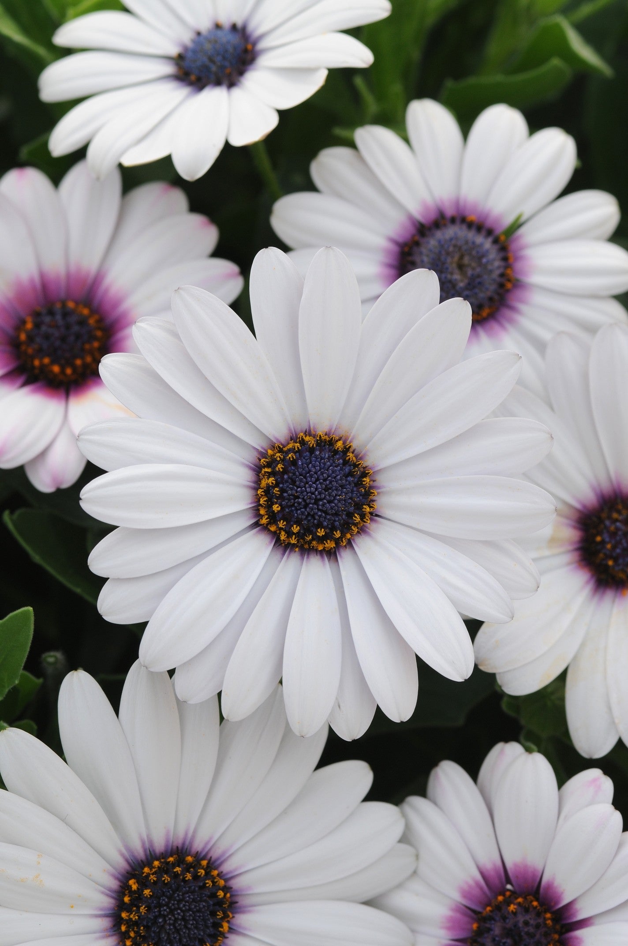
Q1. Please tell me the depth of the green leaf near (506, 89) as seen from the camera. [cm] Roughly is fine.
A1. Looks like 23 cm.

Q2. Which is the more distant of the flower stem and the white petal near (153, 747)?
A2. It's the flower stem.

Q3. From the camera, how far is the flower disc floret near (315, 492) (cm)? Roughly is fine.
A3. The depth is 19 cm.

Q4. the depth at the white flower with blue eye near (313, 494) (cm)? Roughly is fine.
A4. 19 cm from the camera.

